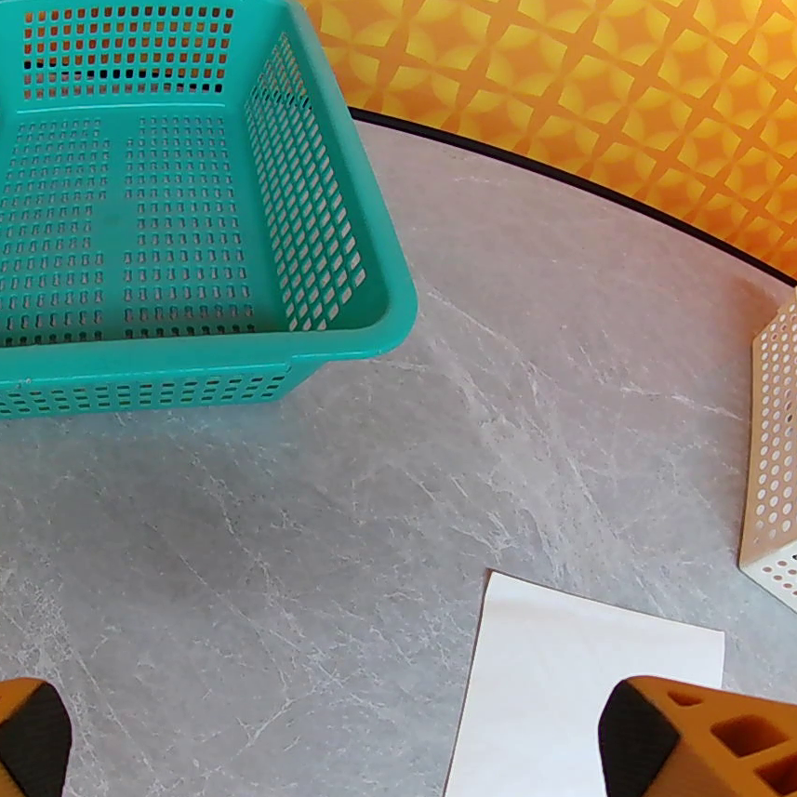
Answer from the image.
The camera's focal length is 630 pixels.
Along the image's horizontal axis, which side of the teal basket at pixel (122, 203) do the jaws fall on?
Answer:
right
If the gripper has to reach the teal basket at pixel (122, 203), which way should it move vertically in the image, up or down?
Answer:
up
